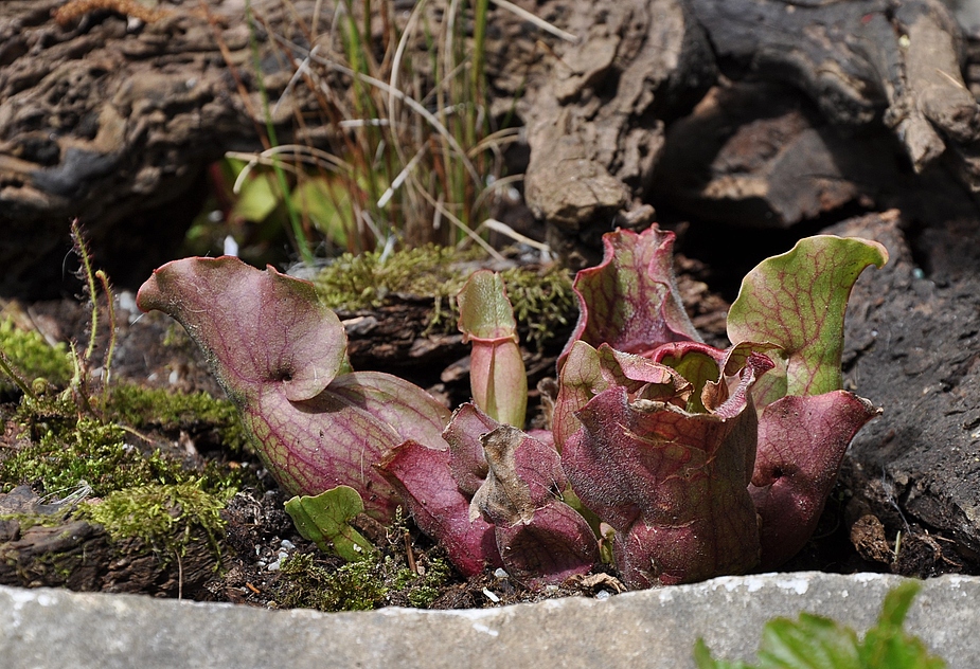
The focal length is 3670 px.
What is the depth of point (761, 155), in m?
1.699
